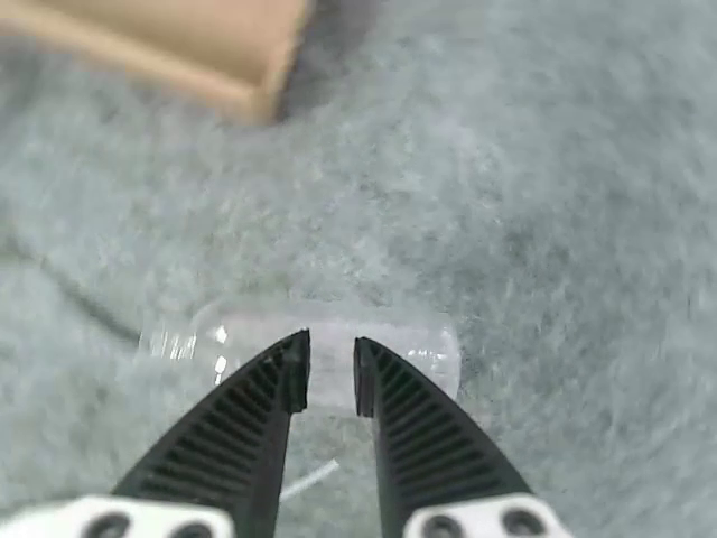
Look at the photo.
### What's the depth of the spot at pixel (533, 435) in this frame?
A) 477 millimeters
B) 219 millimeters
B

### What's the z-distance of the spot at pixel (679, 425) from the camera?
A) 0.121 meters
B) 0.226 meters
B

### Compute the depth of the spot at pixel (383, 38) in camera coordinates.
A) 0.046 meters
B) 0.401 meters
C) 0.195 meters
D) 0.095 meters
C

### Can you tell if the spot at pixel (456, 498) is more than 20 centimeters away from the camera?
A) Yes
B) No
B

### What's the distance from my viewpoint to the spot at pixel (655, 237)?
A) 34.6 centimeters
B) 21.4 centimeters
B

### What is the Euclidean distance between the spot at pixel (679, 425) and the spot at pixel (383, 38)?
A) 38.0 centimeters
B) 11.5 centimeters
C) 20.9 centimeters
C

